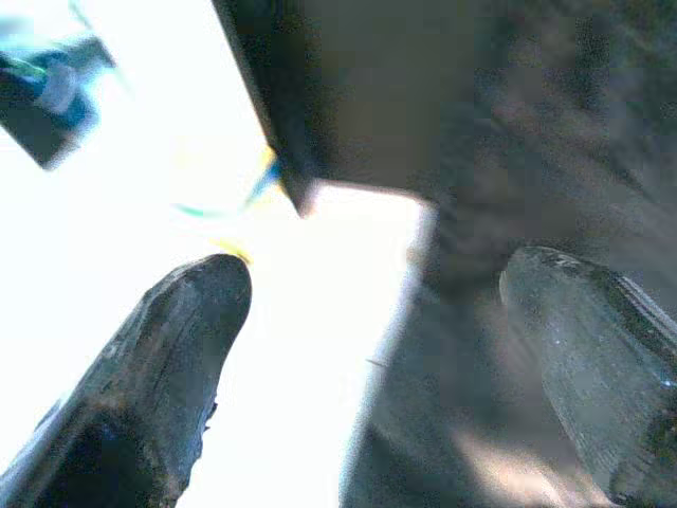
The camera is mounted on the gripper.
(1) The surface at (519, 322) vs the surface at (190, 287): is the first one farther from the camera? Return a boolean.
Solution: True
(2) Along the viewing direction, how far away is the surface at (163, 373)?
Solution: It's about 6.5 centimeters away.
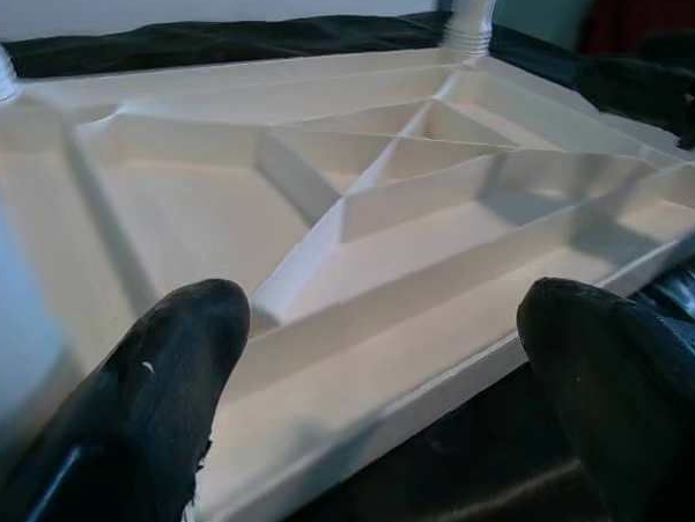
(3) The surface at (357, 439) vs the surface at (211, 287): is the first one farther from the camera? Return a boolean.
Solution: True
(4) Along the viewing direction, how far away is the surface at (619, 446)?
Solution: It's about 7.1 centimeters away.
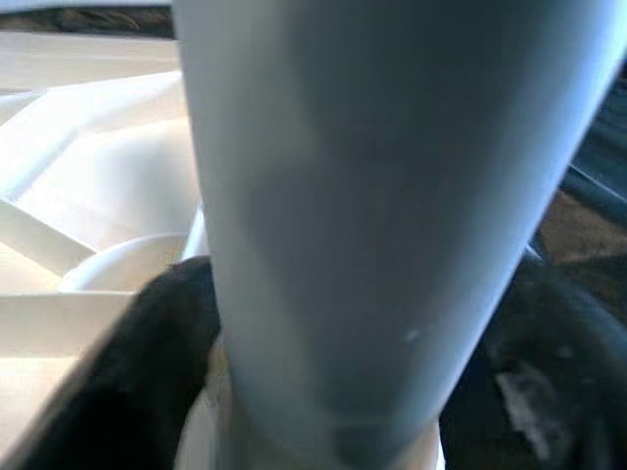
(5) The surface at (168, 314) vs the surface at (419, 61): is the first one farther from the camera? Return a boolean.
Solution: True
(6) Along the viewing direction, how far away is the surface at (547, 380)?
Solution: It's about 6.4 centimeters away.
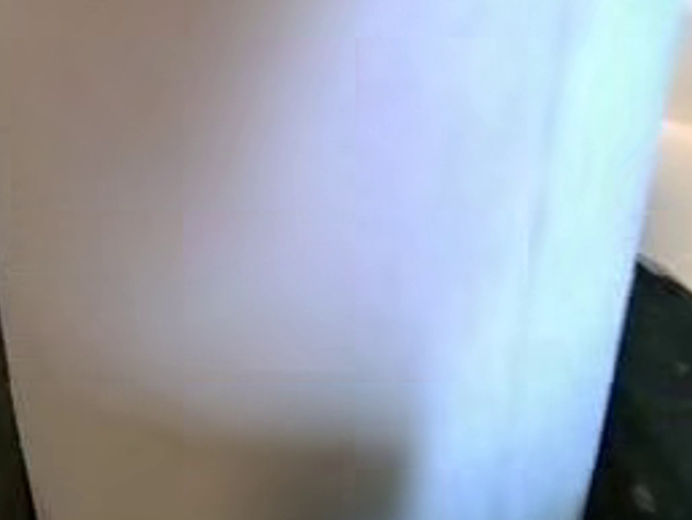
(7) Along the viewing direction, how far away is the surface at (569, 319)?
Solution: It's about 6.0 centimeters away.
